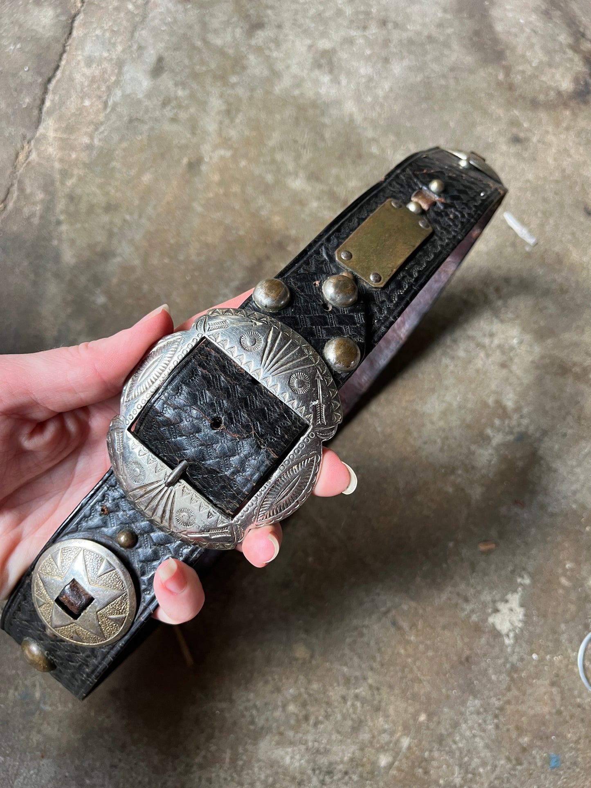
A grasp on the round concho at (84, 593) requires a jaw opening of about 4.3 centimetres.
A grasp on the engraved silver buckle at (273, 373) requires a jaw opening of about 8.4 centimetres.
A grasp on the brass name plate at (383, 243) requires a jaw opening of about 2.2 centimetres.
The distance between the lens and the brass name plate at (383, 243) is 25.5 centimetres.
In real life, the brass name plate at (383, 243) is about 3.5 centimetres long.
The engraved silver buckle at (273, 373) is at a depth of 22.3 centimetres.
